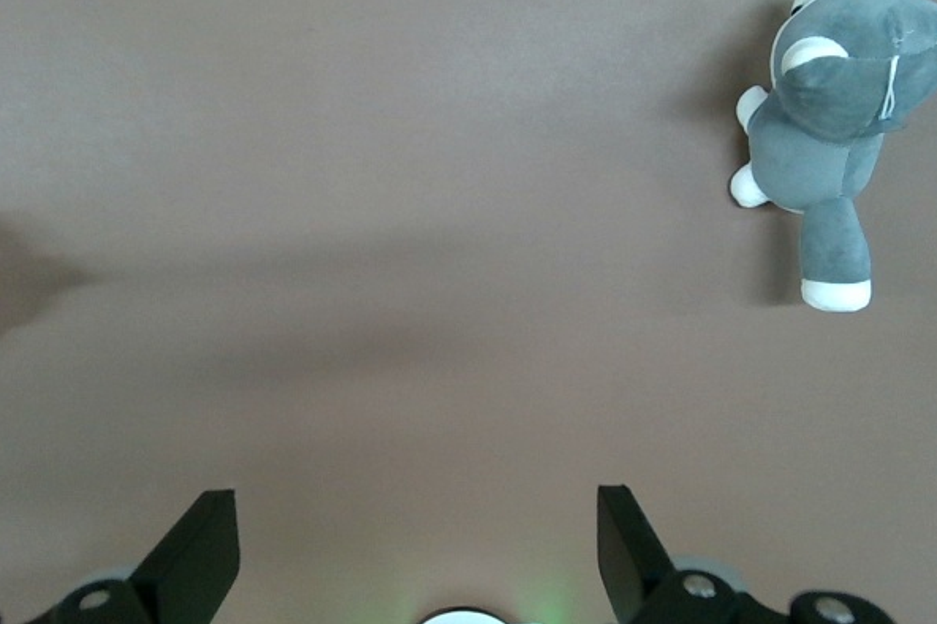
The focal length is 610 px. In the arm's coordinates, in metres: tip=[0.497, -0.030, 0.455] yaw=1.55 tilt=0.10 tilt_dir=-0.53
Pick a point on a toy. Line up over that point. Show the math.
Toy: at (863, 49)
Where the gripper would land: (465, 242)
Error right in the picture ≈ 0.282 m
Error up in the picture ≈ 0.157 m
Picture right, in the arm's axes = (cos(yaw), sin(yaw)) = (cos(1.55), sin(1.55)) = (0.021, 1.000)
Picture up, in the arm's axes = (-sin(yaw), cos(yaw)) = (-1.000, 0.021)
Move = error right * picture right + error up * picture up = 0.282 * (0.021, 1.000) + 0.157 * (-1.000, 0.021) = (-0.151, 0.285) m
New position = tip + move = (0.497, -0.030) + (-0.151, 0.285) = (0.346, 0.255) m
Length of the move = sqrt((-0.151)^2 + 0.285^2) = 0.323 m
Lined up before the move (within 0.02 m)? 0.323 >= 0.02, so no
